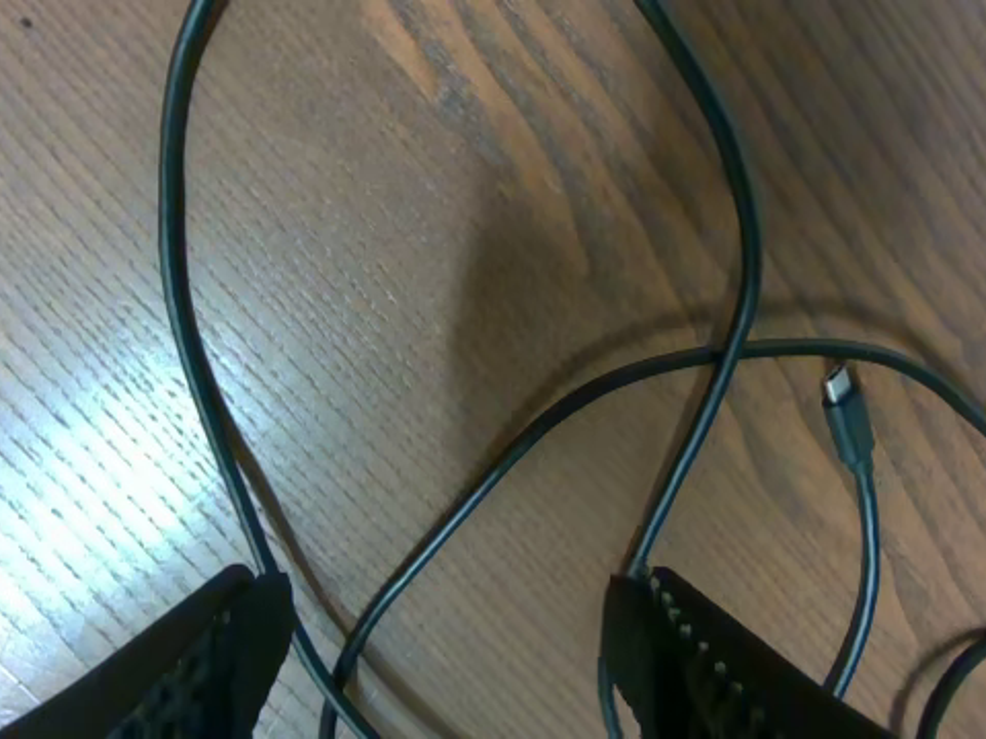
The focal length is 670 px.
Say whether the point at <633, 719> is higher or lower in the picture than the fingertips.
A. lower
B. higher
A.
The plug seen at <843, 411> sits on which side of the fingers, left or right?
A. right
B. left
A.
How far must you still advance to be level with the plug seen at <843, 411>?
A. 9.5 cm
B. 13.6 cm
A.
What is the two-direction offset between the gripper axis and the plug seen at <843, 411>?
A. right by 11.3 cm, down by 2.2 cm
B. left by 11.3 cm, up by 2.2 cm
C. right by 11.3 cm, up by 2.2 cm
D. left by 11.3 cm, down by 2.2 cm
A.
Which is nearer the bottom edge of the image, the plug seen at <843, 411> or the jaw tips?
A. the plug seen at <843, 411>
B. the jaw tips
B.
